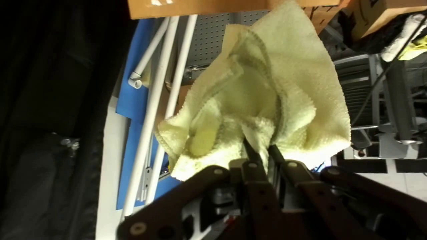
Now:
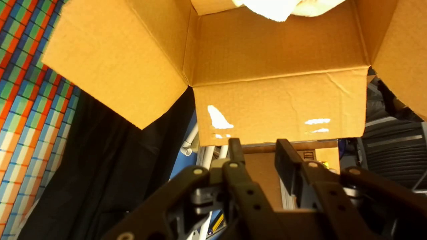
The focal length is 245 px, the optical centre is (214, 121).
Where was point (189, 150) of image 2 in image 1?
[138, 82]
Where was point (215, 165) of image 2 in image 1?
on the gripper
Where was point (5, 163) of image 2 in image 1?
out of view
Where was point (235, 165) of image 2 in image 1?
on the gripper
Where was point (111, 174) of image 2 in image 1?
[23, 83]
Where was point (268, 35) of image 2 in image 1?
out of view
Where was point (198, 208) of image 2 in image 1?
on the gripper
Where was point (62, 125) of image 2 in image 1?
out of view
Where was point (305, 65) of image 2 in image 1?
out of view
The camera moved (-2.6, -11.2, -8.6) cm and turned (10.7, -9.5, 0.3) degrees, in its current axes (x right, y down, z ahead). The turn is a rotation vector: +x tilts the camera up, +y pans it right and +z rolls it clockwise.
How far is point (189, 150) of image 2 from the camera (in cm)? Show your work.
Same point in image 1: (138, 82)
Lens distortion: small
With the camera's turn undone = (138, 82) rotated by (-10.7, 9.5, -0.3) degrees = (181, 129)
Parallax in y = 129 − 150 = -21 px
Pixels from centre = 129 − 121 = 8 px
Depth = (focal length × move down − pixels from centre × move ahead) / parallax = (245 × (-11.2) − 8 × (-8.6)) / (-21) = (-2744 − (-68.8)) / (-21) = -2675.2 / (-21) = 127.4 cm
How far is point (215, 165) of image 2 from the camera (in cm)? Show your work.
Same point in image 1: it moves with the camera, so can't triangulate
Depth by eye ≈ 12.9 cm
